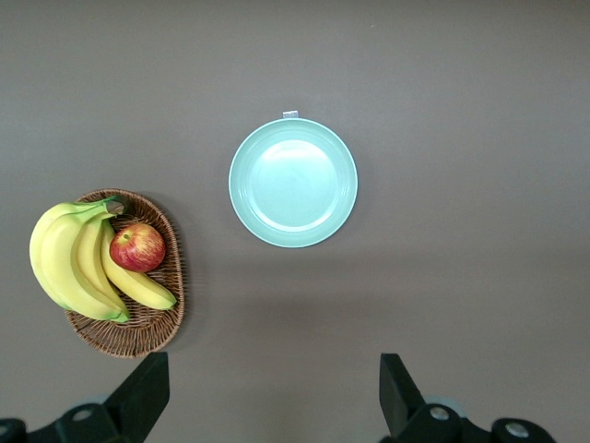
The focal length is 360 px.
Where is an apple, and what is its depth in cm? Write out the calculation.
Pixel: (138, 246)
Edges: (114, 260), (161, 237)
Size in the image = sqrt((161 - 114)^2 + (260 - 237)^2) = 52 px
True size ≈ 7.4 cm
Depth = focal length * true size / size in the image = 360 * 7.4 / 52 = 51.2 cm
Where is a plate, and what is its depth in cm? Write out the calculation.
Pixel: (293, 182)
Edges: (229, 182), (357, 182)
Size in the image = 357 - 229 = 128 px
True size ≈ 19.7 cm
Depth = focal length * true size / size in the image = 360 * 19.7 / 128 = 55.4 cm
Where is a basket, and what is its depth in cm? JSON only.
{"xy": [150, 328], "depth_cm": 60.0}
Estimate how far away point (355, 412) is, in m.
0.61
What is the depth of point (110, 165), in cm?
58.1
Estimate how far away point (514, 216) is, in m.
0.56
